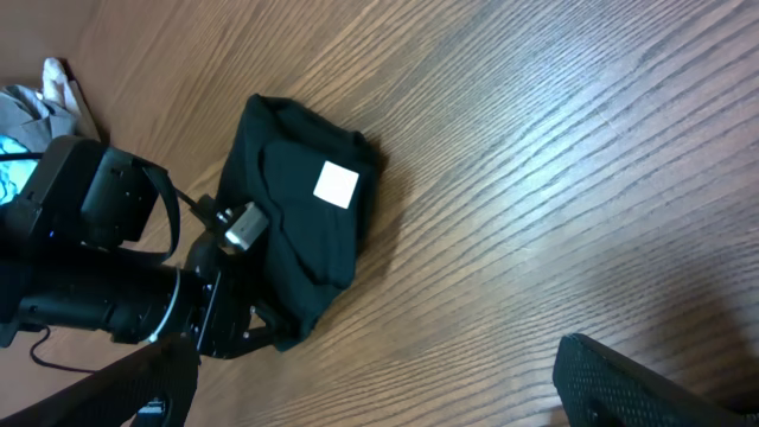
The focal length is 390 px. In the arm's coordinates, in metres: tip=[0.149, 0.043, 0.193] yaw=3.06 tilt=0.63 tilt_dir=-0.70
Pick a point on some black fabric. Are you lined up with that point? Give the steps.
Black fabric: at (299, 265)
Where the gripper would land if lowered vertically: (527, 242)
Error right in the image ≈ -0.192 m
Error up in the image ≈ -0.034 m
Image right, in the arm's axes = (cos(yaw), sin(yaw)) = (cos(3.06), sin(3.06)) = (-0.997, 0.082)
Image up, in the arm's axes = (-sin(yaw), cos(yaw)) = (-0.082, -0.997)
Move = error right × image right + error up × image up = -0.192 × (-0.997, 0.082) + (-0.034) × (-0.082, -0.997) = (0.194, 0.018) m
Goal = tip + move = (0.149, 0.043) + (0.194, 0.018) = (0.343, 0.061) m
Distance to move = √(0.194² + 0.018²) = 0.195 m
Lined up (within 0.02 m)? 0.195 ≥ 0.02, so no
